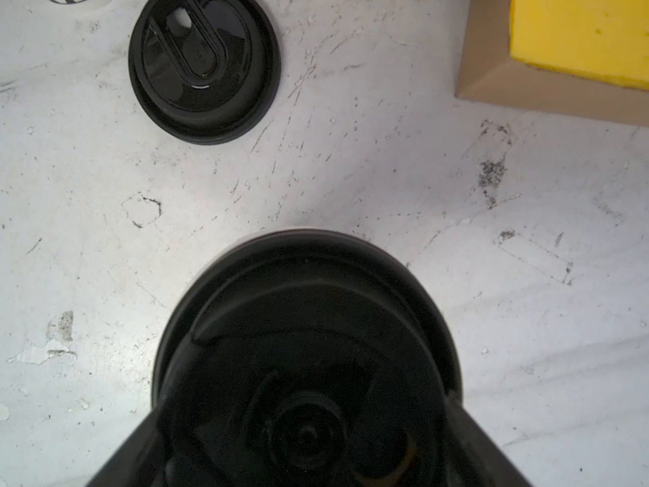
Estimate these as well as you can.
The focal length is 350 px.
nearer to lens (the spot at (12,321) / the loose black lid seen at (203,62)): loose black lid seen at (203,62)
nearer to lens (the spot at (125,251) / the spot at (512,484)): spot at (512,484)
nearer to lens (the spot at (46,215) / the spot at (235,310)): spot at (235,310)
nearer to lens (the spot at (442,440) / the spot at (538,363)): spot at (442,440)
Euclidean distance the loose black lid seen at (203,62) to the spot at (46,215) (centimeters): 13.5
